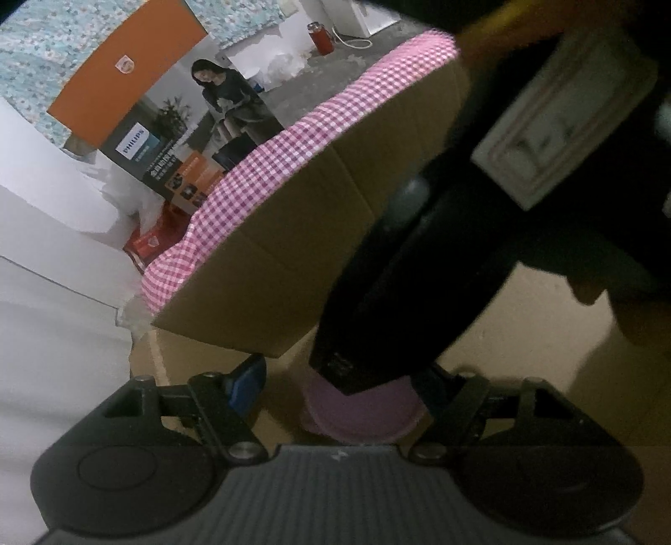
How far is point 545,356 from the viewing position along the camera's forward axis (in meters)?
0.162

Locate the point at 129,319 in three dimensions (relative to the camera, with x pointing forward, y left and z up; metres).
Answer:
(1.128, 0.893, -0.134)

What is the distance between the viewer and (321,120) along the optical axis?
0.295 m

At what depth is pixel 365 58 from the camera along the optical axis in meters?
1.122

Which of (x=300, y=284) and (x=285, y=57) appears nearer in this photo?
(x=300, y=284)

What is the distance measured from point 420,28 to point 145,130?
4.302ft

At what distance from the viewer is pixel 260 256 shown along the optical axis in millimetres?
160

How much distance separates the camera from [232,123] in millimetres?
855

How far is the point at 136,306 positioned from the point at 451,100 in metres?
1.358

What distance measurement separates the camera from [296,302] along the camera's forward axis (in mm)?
201

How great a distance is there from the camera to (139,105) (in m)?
0.623

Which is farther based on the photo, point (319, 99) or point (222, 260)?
point (319, 99)

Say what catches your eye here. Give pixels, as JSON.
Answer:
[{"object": "lid", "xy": [360, 414]}]

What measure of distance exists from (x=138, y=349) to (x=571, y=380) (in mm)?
959

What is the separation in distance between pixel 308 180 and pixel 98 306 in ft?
4.565

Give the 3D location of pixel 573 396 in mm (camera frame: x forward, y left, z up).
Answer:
(144, -145, -67)

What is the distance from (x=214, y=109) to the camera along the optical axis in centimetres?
78.6

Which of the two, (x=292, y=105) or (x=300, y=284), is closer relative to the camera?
(x=300, y=284)
